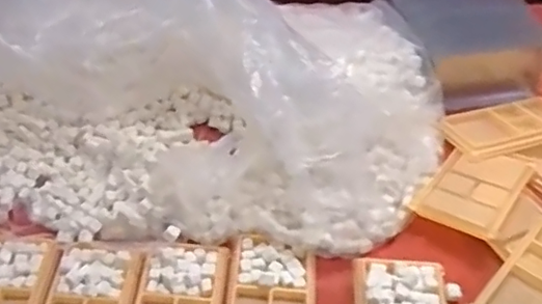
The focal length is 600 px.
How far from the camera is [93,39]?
625 millimetres

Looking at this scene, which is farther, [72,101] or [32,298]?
[72,101]

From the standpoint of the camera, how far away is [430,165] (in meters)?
0.657

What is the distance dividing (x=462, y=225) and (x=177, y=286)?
0.906 feet

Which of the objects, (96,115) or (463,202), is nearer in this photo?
(463,202)

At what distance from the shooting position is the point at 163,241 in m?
0.573

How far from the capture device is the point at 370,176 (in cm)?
61.7

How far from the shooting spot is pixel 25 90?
2.320 ft

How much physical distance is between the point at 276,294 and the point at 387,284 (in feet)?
0.327

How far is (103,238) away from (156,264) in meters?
0.060

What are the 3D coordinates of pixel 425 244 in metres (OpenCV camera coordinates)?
(0.147, 0.089, 0.600)

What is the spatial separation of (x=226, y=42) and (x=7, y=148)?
0.277 metres

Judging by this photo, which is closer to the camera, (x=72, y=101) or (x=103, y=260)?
(x=103, y=260)

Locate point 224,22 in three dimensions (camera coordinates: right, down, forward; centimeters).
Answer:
(-4.5, -12.6, 58.5)

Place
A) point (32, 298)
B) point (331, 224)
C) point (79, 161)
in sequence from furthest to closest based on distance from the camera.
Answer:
point (79, 161), point (331, 224), point (32, 298)

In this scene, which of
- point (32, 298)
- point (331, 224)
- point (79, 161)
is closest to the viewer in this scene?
point (32, 298)

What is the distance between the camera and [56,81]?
27.81 inches

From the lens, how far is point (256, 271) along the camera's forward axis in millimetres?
556

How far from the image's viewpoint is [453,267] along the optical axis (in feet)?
1.927

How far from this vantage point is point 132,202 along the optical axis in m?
0.597

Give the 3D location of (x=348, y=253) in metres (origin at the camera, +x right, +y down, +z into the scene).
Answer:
(0.073, 0.097, 0.584)

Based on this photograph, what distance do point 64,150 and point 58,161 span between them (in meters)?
0.015

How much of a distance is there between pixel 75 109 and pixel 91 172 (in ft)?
0.324
